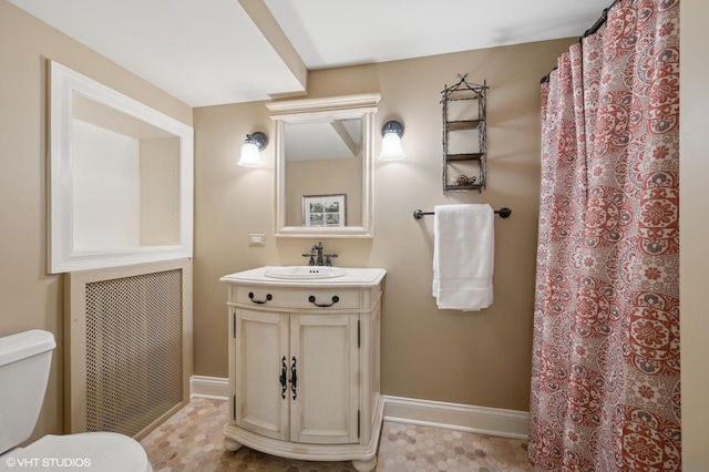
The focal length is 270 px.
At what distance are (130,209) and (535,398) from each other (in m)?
2.61

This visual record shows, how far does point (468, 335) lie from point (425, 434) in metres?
0.63

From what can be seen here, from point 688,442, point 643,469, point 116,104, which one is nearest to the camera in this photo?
point 688,442

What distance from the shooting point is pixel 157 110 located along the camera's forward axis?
1727 millimetres

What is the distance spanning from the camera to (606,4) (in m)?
1.31

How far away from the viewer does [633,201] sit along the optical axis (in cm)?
87

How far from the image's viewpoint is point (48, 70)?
1201 mm

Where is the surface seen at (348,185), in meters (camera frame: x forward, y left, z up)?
(1.76, 0.04, 0.33)

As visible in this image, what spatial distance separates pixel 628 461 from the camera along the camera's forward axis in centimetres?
77

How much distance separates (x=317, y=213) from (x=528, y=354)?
1.52 m

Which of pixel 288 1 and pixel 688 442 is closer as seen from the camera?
pixel 688 442

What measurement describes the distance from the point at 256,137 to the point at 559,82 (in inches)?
68.5

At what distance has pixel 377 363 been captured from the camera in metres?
1.62

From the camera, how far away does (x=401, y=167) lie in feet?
5.57

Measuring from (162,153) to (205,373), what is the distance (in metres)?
1.58

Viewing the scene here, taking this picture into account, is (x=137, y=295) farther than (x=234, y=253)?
No

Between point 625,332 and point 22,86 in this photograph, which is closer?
point 625,332

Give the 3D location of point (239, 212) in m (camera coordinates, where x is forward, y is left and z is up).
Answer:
(1.92, 0.81, 0.17)

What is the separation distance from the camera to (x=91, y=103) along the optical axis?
142 cm

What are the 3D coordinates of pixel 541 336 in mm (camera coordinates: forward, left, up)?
(1384, -948, -509)

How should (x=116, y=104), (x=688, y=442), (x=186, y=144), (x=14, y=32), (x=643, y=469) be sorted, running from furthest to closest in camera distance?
1. (x=186, y=144)
2. (x=116, y=104)
3. (x=14, y=32)
4. (x=643, y=469)
5. (x=688, y=442)

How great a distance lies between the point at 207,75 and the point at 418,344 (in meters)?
2.05

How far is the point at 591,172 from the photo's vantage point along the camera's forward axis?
103 centimetres
